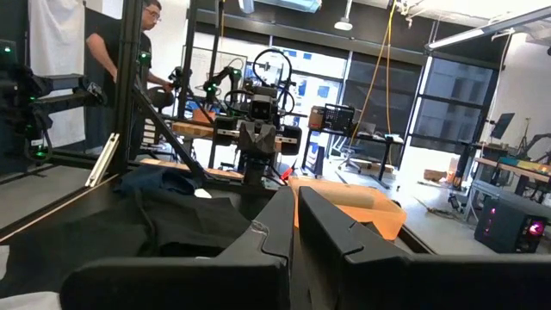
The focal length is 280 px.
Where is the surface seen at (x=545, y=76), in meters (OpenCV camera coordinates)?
(3.998, -1.129, 4.062)

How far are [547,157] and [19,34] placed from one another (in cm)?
569.6

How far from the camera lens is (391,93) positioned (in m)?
4.73

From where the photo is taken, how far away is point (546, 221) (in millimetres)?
2670

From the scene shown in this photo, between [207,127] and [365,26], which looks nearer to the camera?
[207,127]

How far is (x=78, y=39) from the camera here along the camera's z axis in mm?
2970

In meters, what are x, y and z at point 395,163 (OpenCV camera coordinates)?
(2.196, 0.180, 5.003)

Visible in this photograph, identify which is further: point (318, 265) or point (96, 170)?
point (96, 170)

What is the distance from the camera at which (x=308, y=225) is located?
0.09 metres

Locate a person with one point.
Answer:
(108,53)

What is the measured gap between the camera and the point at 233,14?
445.1cm

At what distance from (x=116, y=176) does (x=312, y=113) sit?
3.82 metres

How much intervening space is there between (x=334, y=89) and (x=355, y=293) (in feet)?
15.93

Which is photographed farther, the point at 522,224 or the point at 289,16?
the point at 289,16

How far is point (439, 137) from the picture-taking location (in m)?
4.84

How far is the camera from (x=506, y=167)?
3.19 m

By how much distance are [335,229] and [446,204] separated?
488.5 centimetres

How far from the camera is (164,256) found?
0.42 metres
